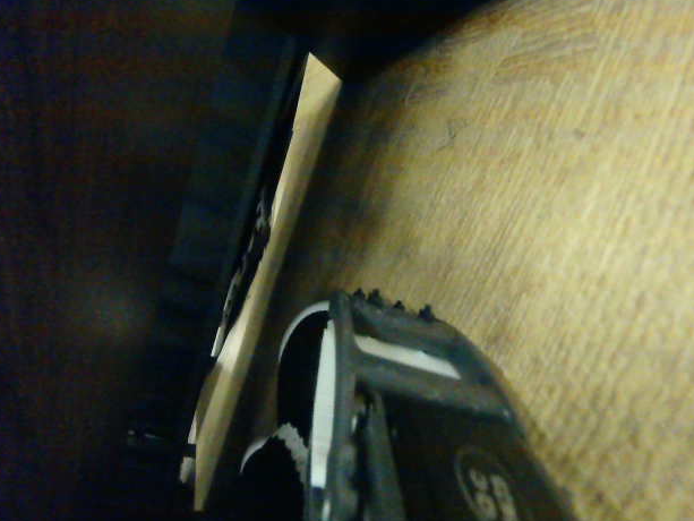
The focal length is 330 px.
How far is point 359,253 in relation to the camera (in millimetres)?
146

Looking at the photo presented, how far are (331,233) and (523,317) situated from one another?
12.4 centimetres

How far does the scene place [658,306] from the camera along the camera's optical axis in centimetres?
5.5

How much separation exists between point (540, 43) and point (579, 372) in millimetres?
82

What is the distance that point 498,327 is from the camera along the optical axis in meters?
0.077

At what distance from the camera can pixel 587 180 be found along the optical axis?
68 mm

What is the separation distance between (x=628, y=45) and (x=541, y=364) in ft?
0.219

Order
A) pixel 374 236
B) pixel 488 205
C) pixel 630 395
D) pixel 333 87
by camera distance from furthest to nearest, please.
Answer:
1. pixel 333 87
2. pixel 374 236
3. pixel 488 205
4. pixel 630 395

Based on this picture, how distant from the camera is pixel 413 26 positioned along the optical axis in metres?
0.149

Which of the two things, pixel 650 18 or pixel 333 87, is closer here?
pixel 650 18

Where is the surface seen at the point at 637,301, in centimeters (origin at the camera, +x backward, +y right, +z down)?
(-5.7, 4.7, 0.7)

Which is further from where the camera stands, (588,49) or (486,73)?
(486,73)

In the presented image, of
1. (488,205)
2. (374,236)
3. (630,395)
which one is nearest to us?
(630,395)

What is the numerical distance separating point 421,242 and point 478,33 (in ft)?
0.249

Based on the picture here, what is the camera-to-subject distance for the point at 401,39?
162 mm

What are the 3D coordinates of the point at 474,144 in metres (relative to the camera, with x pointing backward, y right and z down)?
(-0.099, 0.038, -0.035)

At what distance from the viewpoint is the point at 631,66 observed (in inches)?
2.60

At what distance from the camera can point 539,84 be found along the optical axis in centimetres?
8.4

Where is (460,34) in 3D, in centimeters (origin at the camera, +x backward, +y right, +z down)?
(-12.1, 4.2, -8.5)

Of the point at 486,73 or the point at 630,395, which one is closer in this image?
the point at 630,395

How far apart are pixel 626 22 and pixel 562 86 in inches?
0.61

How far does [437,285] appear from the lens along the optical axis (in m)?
0.097

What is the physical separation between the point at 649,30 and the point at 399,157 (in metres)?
0.082
